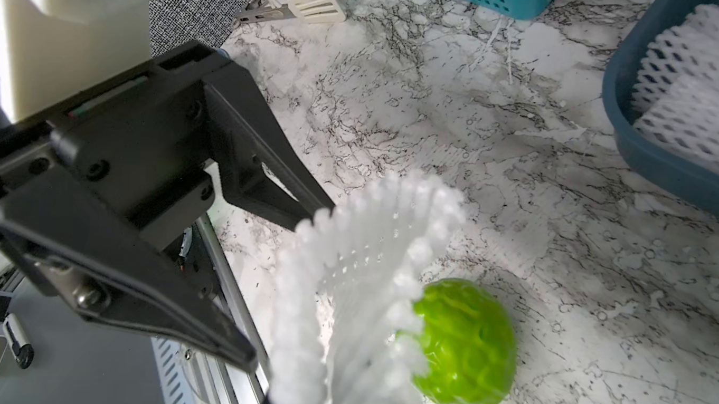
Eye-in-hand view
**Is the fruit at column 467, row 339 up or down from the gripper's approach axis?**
Down

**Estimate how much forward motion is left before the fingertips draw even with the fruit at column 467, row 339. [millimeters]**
Roughly 82 millimeters

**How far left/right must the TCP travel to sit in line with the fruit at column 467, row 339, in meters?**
Right by 0.079 meters

